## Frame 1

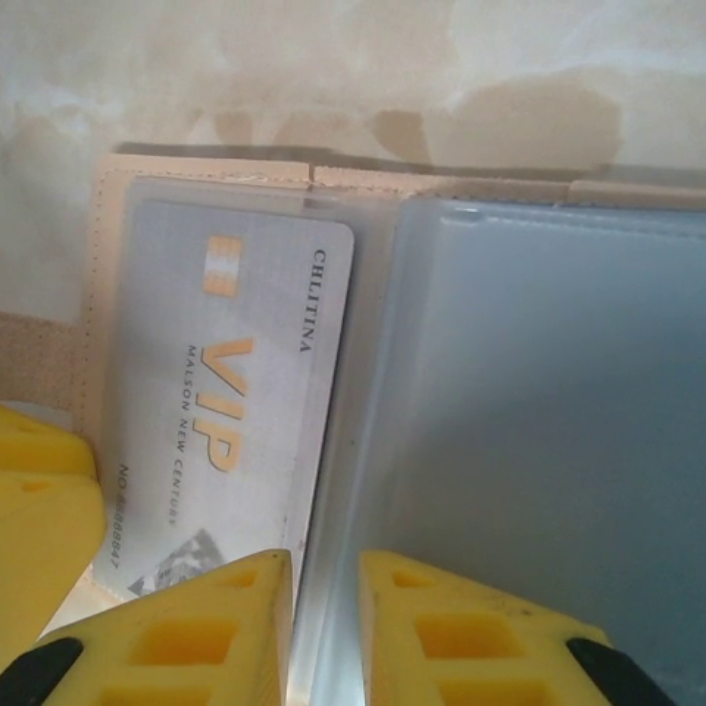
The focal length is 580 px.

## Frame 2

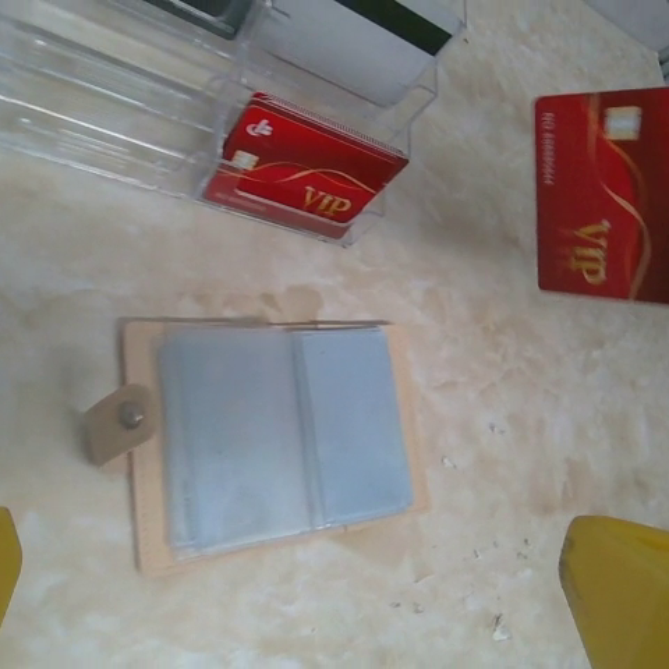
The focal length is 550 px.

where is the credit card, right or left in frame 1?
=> left
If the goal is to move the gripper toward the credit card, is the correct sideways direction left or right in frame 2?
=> right
